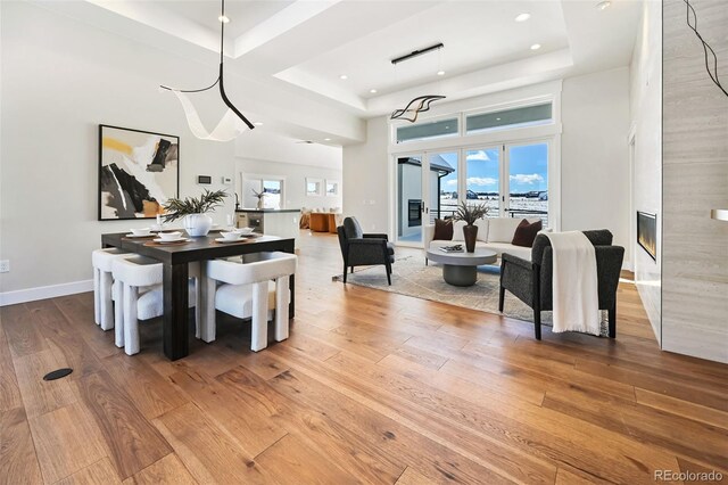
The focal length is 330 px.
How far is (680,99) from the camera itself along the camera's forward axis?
89.4 inches

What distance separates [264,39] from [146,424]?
174 inches

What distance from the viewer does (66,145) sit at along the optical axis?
12.3 feet

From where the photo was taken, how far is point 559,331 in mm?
2477

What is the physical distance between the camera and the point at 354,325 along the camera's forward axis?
2887 mm

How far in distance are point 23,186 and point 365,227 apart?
247 inches

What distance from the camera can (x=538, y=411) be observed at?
5.49 ft

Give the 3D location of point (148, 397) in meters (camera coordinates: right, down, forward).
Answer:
(-1.17, 0.84, 1.77)

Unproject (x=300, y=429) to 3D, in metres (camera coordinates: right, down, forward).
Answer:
(-0.30, 0.88, 1.54)

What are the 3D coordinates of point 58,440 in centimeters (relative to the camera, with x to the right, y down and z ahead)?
(-136, 88, 145)

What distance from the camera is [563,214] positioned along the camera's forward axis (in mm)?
5840

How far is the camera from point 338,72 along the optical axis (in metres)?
6.00

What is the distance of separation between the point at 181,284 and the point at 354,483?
5.50 ft

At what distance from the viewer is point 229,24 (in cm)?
432

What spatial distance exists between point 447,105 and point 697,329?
5921 millimetres

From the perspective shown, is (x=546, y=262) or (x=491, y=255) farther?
(x=491, y=255)

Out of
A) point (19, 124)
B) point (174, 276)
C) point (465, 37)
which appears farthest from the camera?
point (465, 37)

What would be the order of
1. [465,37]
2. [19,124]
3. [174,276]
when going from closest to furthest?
1. [174,276]
2. [19,124]
3. [465,37]

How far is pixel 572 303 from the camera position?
8.20 feet

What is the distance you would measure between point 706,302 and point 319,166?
42.6 feet

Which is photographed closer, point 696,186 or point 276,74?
point 696,186

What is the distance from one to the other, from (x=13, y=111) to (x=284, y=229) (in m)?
4.11

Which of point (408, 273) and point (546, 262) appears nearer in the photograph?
point (546, 262)
